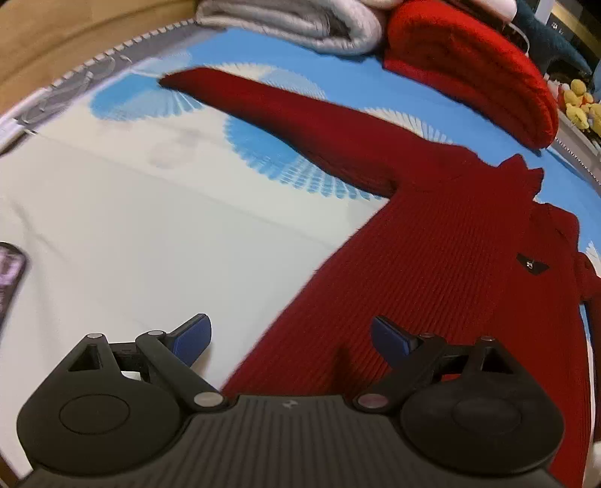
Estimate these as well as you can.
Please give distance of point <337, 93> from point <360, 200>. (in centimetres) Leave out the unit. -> 28.1
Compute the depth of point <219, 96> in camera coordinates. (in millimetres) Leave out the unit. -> 368
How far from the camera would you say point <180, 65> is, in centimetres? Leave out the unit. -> 45.6
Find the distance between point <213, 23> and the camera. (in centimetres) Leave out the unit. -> 62.5
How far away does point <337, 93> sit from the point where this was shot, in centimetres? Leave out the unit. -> 46.2
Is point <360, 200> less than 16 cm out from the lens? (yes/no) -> No
